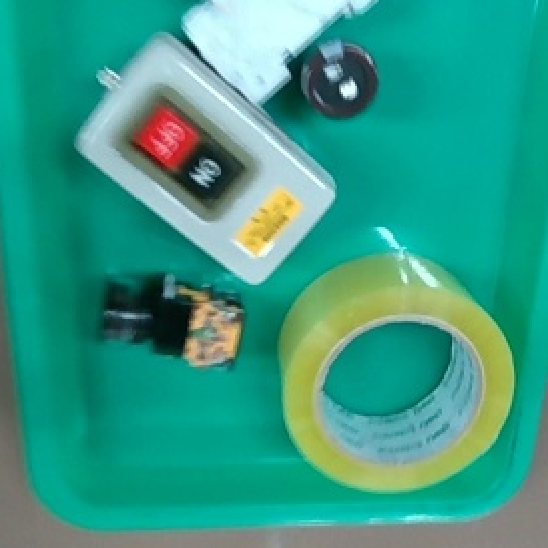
Operator: Can you estimate how wide the tape seen at (418, 446) actually is? Answer in a sentence.
Robot: The real-world width of the tape seen at (418, 446) is close to 0.103 meters.
